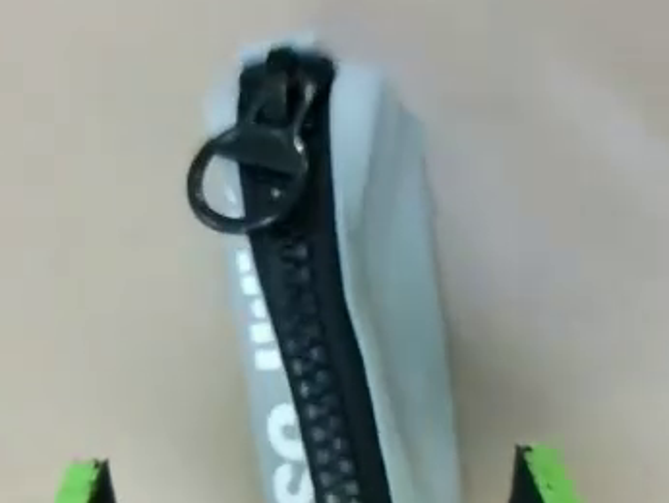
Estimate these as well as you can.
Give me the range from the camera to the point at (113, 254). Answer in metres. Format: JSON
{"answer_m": 0.312}
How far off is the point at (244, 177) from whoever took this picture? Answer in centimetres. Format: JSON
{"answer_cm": 22.3}
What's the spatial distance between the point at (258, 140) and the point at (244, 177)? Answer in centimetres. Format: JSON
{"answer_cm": 1.3}
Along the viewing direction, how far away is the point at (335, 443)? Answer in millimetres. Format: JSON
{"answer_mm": 221}
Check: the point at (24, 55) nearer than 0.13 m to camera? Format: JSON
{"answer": false}
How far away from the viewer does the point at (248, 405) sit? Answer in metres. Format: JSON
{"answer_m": 0.308}
